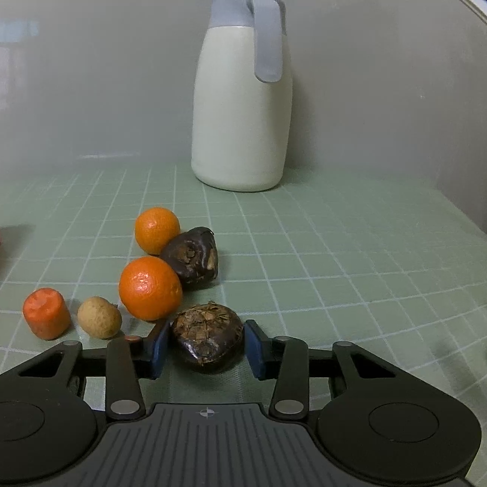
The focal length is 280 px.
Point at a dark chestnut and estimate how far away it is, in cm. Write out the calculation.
Position in the image: (192, 257)
Edge pixels: (179, 234), (210, 281)
Size in pixels = sqrt((210 - 179)^2 + (281 - 234)^2) = 56 px
True size ≈ 4.2 cm
Depth = focal length * true size / size in pixels = 280 * 4.2 / 56 = 21.0 cm
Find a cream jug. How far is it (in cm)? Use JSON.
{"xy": [239, 112], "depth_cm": 28.5}
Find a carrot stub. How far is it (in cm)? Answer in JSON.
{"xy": [47, 313], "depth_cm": 14.9}
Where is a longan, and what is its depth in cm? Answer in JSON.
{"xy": [99, 316], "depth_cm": 15.0}
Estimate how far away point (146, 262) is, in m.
0.165
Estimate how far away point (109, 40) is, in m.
0.313
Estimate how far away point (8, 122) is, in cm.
36.5
